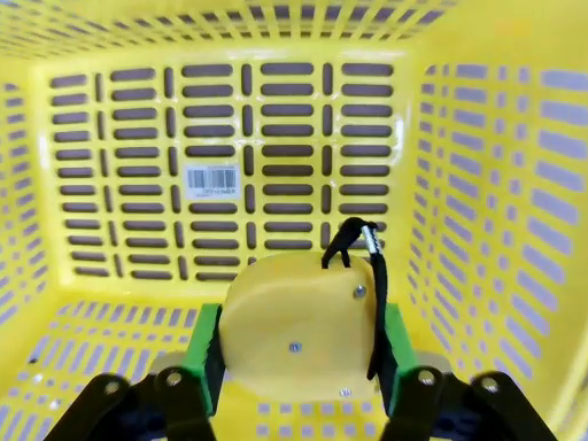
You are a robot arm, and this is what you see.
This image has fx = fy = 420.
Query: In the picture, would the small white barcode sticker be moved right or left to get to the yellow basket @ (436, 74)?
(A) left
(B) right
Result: B
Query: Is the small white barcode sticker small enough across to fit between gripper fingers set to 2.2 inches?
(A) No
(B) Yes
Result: B
